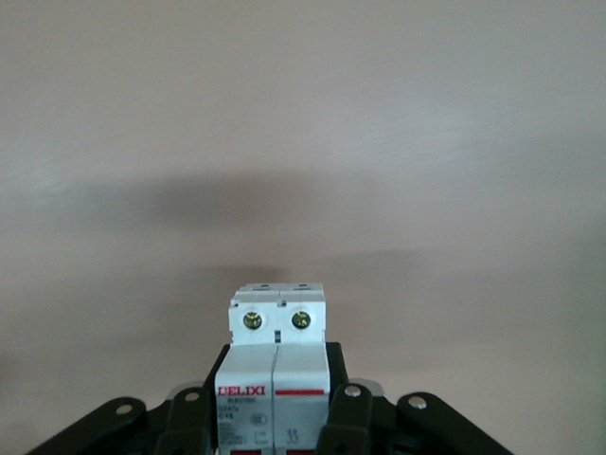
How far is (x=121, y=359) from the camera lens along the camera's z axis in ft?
0.780

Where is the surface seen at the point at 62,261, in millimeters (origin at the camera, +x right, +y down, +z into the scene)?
(-152, 20, 228)

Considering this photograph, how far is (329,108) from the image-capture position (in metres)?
0.212

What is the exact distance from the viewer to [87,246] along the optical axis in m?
0.227

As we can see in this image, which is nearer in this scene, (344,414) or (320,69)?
(344,414)

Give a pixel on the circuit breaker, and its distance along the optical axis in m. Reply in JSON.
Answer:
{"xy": [276, 361], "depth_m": 0.125}

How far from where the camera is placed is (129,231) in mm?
225

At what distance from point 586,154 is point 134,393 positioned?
32.0 cm

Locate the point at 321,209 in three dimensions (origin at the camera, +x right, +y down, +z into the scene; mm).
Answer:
(10, -12, 221)

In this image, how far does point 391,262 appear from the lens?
8.88 inches

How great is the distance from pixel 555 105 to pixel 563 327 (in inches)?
5.39

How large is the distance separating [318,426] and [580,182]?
21.0 cm

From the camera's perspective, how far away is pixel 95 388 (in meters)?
0.241

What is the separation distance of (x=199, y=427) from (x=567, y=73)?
25.3 cm

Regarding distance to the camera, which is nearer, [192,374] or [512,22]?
[512,22]

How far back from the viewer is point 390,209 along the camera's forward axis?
221 millimetres

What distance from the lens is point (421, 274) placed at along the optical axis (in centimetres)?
22.7
